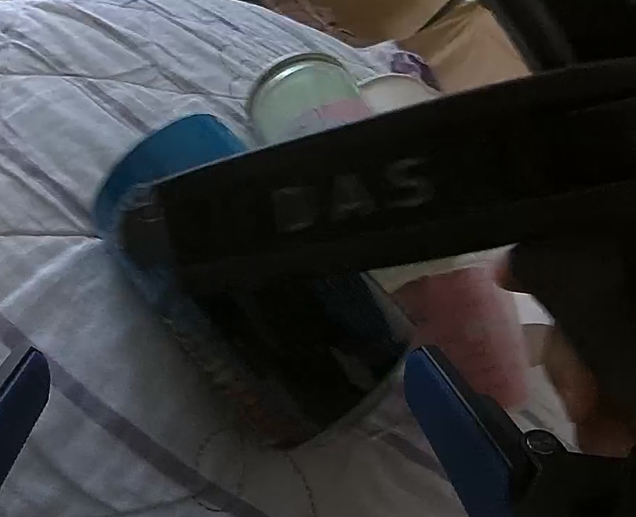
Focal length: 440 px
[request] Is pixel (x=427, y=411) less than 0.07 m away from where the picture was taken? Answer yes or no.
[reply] No.
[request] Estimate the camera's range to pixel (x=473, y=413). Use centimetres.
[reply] 8.7 cm.
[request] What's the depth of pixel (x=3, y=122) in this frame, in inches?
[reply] 6.0 in.
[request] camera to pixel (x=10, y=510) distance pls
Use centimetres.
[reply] 8.5 cm.
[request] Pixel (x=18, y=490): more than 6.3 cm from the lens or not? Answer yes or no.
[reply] Yes.
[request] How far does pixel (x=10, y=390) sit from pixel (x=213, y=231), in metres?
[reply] 0.065 m.
